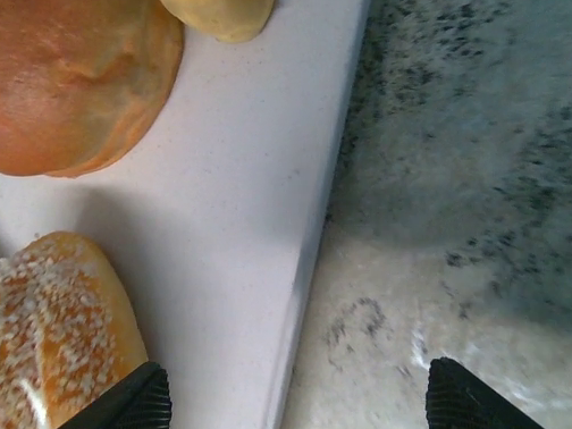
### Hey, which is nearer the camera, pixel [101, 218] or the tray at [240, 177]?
tray at [240, 177]

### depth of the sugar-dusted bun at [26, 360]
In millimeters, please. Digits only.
123

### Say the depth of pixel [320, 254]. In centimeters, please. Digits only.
12.7

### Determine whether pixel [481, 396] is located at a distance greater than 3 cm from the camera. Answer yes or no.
yes

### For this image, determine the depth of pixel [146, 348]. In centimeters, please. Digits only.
15.8

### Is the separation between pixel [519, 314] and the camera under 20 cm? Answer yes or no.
yes

